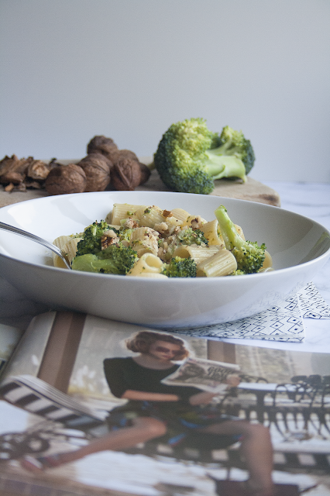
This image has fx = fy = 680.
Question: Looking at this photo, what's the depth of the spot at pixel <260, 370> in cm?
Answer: Roughly 33.8 cm from the viewpoint.

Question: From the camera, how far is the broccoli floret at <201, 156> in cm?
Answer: It's roughly 68.6 cm from the lens.

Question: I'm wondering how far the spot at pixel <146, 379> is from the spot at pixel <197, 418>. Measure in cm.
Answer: My estimate is 3.3 cm.

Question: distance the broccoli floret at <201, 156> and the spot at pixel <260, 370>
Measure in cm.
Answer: Best guess: 38.1 cm.

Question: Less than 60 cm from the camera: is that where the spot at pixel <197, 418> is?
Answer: yes

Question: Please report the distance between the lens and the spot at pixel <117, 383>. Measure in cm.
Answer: Somewhere near 32.0 cm.

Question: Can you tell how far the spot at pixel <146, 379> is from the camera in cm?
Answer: Its depth is about 32.4 cm.

